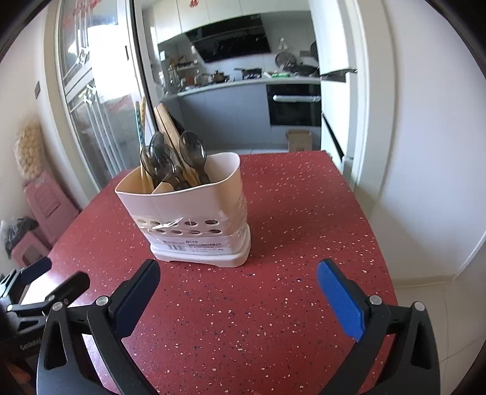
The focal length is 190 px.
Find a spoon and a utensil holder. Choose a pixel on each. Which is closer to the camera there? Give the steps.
Spoon: pixel (193, 150), depth ~ 22.0 cm
Utensil holder: pixel (200, 224), depth ~ 19.9 cm
Comparison: 19.9 < 22.0
Closer to the camera: utensil holder
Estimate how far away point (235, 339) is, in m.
0.163
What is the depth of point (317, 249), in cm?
23.9
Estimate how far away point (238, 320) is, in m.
0.181
